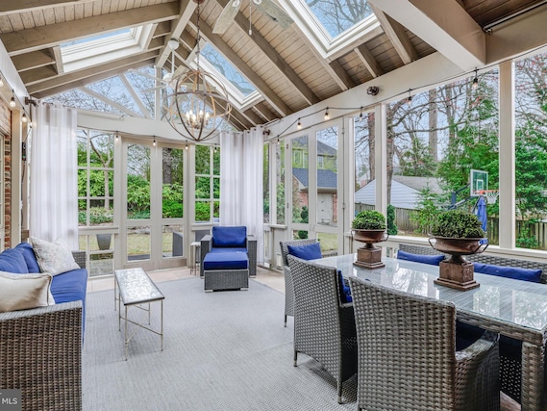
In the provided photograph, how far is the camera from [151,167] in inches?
208

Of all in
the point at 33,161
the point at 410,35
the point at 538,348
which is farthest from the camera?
the point at 33,161

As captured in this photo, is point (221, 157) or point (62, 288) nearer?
point (62, 288)

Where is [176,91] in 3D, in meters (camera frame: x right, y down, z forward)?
(-0.96, -1.12, 2.83)

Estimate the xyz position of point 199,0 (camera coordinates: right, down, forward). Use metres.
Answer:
(-0.69, -1.89, 2.67)

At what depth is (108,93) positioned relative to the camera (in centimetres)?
475

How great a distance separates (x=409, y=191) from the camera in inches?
146

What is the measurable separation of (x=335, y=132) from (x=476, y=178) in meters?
2.01

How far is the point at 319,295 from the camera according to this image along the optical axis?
2031mm

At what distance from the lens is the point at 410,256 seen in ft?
9.04

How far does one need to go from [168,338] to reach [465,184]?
344 cm

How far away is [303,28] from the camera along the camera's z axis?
3709 millimetres

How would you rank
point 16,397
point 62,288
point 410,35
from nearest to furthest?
1. point 16,397
2. point 62,288
3. point 410,35

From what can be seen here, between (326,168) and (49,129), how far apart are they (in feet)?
13.5

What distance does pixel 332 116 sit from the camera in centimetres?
448

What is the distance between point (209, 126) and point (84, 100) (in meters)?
2.13

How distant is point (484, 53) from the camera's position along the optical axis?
2.88m

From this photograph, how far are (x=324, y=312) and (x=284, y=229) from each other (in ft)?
11.5

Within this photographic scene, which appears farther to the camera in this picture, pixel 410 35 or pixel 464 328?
pixel 410 35

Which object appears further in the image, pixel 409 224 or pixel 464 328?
pixel 409 224

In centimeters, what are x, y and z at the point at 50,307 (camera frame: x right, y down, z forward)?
(-135, 62, 171)

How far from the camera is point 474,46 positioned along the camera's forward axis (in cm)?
277

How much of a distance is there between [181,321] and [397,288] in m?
2.31
